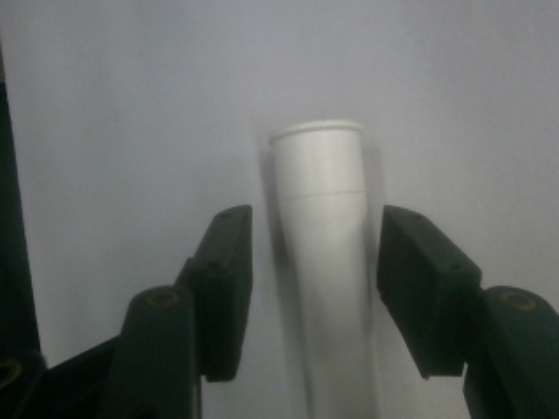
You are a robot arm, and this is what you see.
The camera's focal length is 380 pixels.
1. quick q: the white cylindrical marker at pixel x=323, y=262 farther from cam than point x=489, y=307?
Yes
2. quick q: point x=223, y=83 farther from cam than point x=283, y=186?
Yes
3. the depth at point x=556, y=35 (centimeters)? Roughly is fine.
12
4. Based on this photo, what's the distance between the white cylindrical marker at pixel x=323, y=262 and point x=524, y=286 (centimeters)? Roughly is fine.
7
